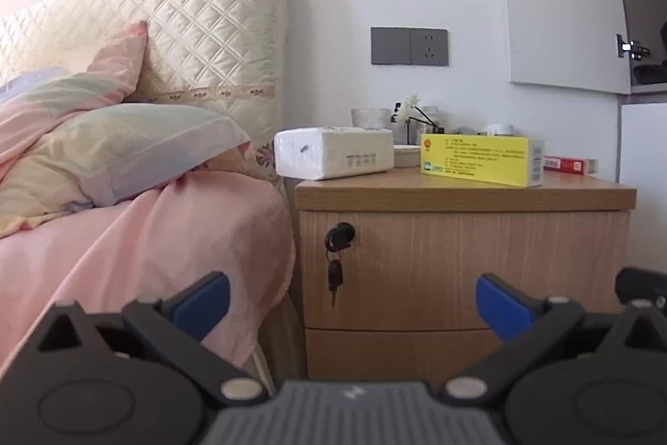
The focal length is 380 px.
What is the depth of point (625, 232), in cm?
37.5
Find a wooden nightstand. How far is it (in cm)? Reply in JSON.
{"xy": [404, 317], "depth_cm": 40.9}
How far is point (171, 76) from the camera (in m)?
0.664
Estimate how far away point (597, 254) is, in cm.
38.2
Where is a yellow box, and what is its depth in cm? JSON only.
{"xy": [513, 161], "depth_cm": 37.9}
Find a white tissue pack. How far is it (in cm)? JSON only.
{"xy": [304, 152], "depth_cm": 43.4}
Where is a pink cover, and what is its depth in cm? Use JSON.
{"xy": [226, 222], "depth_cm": 42.0}
